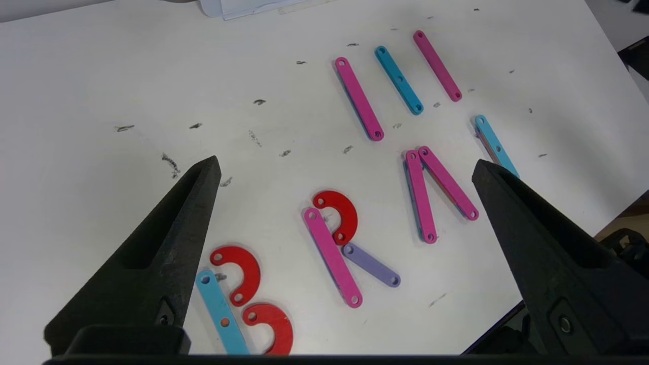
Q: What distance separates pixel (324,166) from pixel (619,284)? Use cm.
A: about 36.6 centimetres
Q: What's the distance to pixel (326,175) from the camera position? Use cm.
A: about 42.9 centimetres
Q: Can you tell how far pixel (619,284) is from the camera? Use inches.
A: about 2.9 inches
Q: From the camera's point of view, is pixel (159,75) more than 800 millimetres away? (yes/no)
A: no
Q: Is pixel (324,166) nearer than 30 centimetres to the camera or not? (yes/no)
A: no
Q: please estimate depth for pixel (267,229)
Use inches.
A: about 15.4 inches
